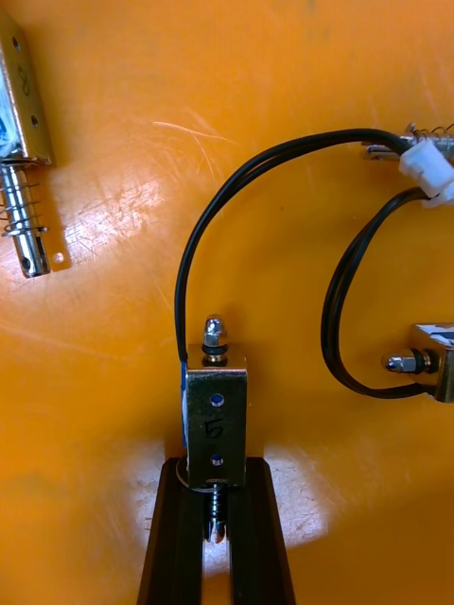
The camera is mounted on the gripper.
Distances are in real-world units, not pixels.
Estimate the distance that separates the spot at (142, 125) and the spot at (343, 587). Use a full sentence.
The spot at (142, 125) and the spot at (343, 587) are 14.0 cm apart.
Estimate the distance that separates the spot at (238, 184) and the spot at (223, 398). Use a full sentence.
The spot at (238, 184) and the spot at (223, 398) are 4.7 cm apart.
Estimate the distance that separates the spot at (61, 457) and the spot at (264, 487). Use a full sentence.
The spot at (61, 457) and the spot at (264, 487) are 5.5 cm apart.
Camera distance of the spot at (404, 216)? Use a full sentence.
The spot at (404, 216) appears at a camera distance of 8.7 cm.
